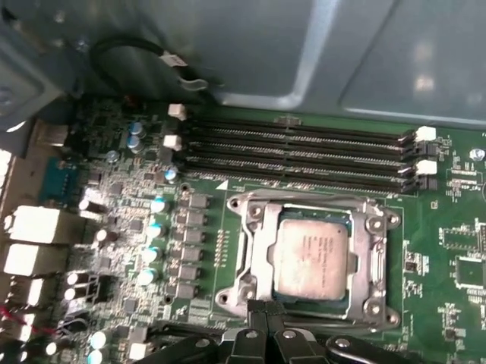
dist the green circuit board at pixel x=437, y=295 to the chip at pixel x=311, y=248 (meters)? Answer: 0.077 m
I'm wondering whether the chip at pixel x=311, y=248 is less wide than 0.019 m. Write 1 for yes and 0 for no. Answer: 0
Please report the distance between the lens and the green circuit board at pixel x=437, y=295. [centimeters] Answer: 16.8 cm
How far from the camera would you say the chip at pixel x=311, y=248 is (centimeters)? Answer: 16.8 cm
